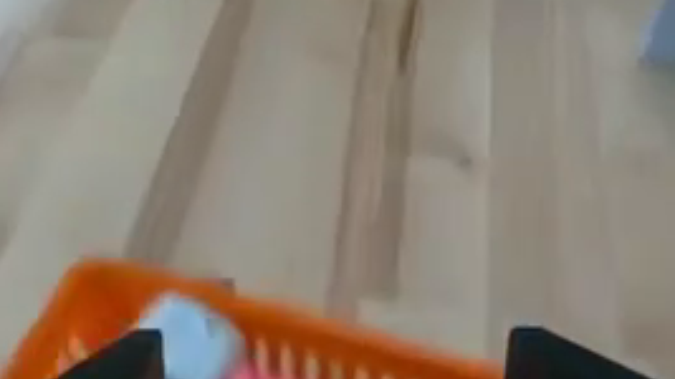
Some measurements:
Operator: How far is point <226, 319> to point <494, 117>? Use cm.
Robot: Somewhere around 18.2 cm.
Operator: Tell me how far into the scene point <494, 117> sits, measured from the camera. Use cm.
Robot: Somewhere near 35.0 cm.
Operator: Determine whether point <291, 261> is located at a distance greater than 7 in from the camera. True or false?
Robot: true
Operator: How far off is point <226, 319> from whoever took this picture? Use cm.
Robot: Point <226, 319> sits about 20.7 cm away.
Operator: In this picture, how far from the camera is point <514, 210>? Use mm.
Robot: Depth: 314 mm.
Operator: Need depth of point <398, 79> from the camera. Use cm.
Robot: It's roughly 36.4 cm from the lens.
